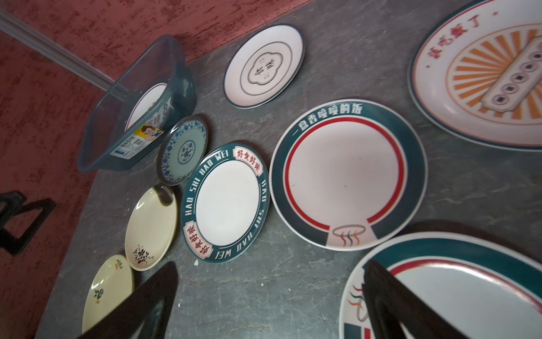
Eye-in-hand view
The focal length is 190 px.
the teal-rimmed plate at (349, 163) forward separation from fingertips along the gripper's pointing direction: 15.6 centimeters
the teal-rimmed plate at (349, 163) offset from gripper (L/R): 10.7 centimeters right
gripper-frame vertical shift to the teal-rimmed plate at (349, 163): 2.1 centimeters down
